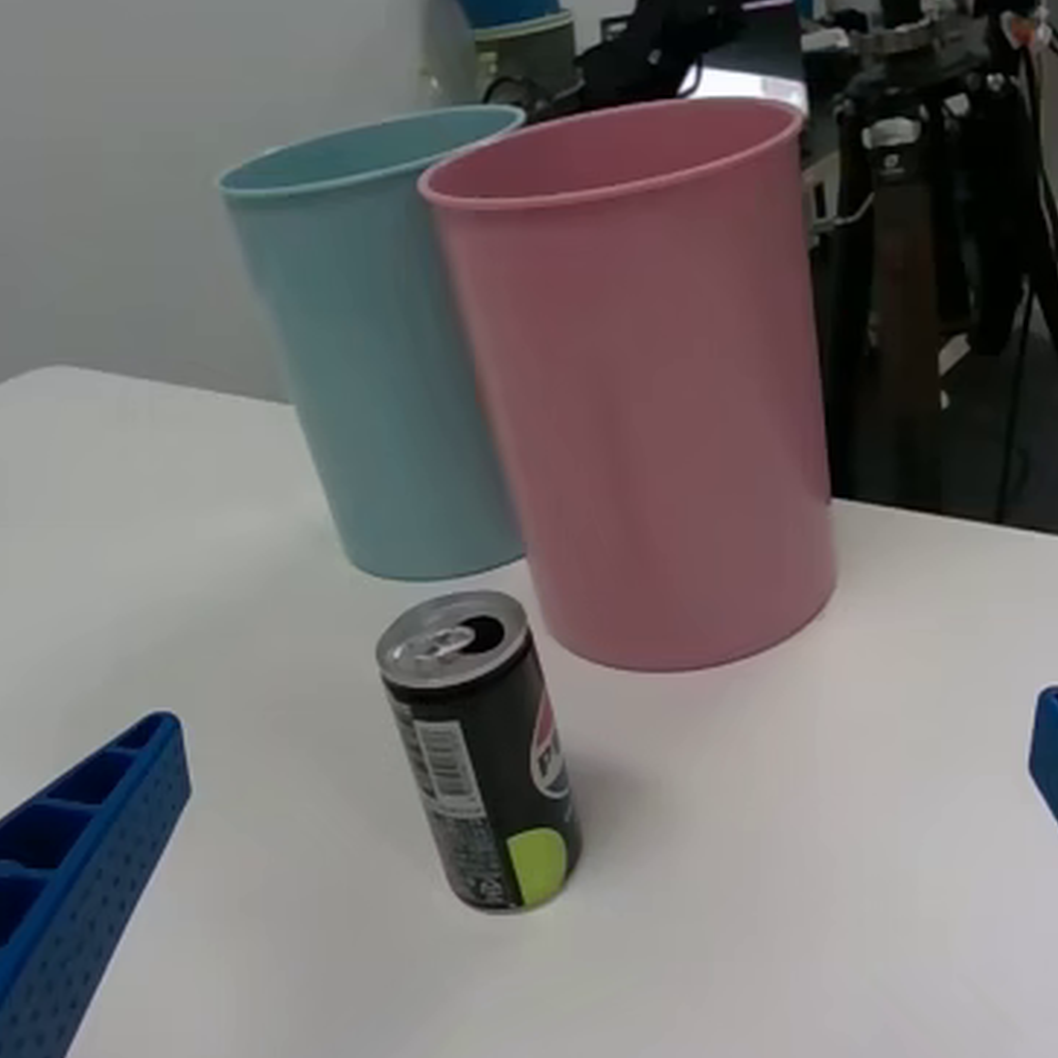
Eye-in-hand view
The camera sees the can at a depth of 37.5 cm.
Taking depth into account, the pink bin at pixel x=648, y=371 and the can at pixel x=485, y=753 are 15.7 cm apart.
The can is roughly 5.1 cm across.
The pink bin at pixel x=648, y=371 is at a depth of 44.7 cm.
